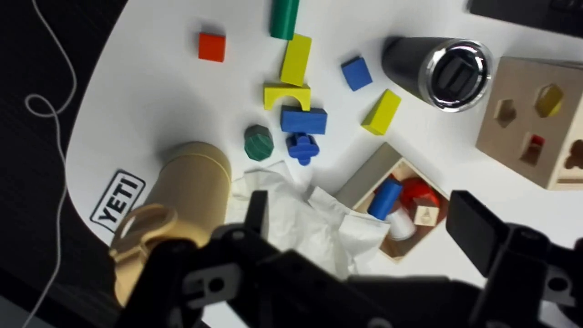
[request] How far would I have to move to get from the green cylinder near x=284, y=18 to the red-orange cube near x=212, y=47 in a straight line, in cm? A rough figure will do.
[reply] Straight line: 10 cm.
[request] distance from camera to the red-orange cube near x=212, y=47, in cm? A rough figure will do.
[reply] 41 cm, roughly.
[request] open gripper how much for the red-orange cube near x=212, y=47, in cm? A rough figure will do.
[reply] Somewhere near 3 cm.
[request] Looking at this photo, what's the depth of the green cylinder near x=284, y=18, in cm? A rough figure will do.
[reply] 41 cm or so.
